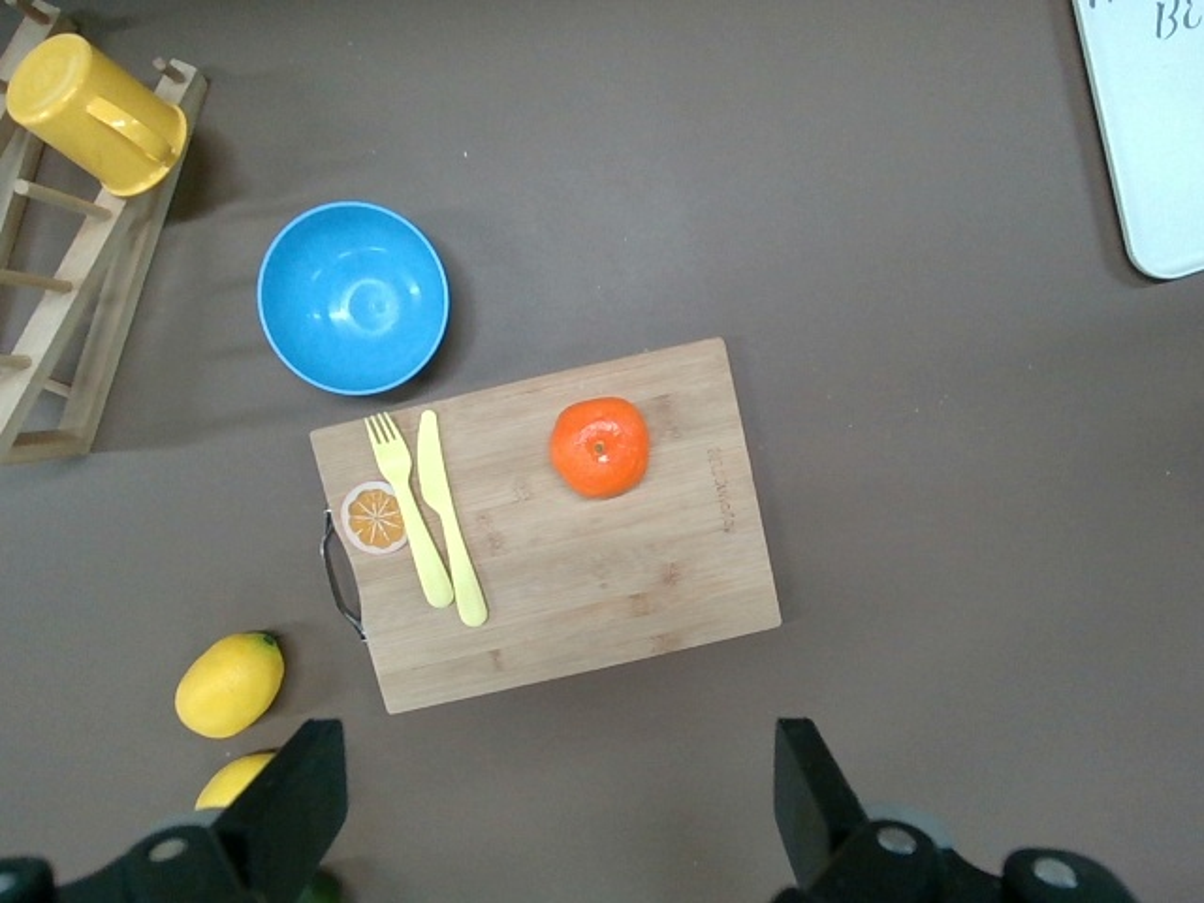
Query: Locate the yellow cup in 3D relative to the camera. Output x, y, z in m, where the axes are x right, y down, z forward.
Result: (-0.319, -0.217, 0.431)
